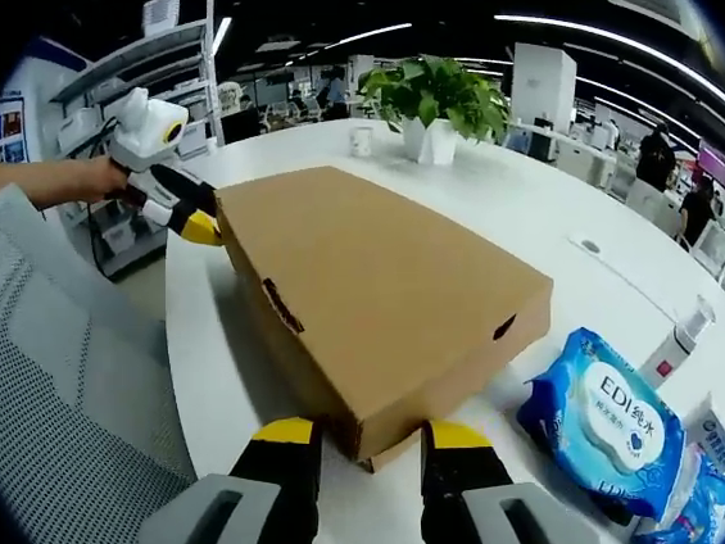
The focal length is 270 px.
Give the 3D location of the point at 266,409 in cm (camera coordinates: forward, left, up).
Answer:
(17.8, 7.4, -10.3)

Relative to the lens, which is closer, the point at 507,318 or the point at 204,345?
the point at 507,318

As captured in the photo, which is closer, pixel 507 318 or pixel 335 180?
pixel 507 318

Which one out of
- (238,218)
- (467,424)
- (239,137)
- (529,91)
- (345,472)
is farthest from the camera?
(529,91)

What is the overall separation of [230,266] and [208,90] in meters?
2.02

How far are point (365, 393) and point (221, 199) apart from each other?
0.24 meters

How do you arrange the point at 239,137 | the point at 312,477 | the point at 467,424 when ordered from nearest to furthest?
the point at 312,477 < the point at 467,424 < the point at 239,137

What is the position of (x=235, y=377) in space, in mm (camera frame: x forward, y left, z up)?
(200, 108, -87)

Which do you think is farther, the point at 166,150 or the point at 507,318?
the point at 166,150

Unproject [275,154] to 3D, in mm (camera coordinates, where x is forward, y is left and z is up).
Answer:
(840, 300, 407)

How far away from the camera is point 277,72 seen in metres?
4.87

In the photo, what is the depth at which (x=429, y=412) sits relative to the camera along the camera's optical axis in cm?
10.3

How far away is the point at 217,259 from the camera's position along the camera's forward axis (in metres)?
0.34

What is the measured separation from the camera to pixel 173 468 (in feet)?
0.44

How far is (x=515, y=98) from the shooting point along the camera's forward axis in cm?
383.7

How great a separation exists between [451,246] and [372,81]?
1.935ft

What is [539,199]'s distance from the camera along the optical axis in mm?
502

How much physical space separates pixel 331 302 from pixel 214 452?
0.497 feet

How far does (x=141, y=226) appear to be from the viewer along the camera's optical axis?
179.5cm

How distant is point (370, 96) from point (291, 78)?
6.34 metres

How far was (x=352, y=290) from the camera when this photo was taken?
0.14 m

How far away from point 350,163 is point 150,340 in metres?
0.60

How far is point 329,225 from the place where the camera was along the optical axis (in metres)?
0.19
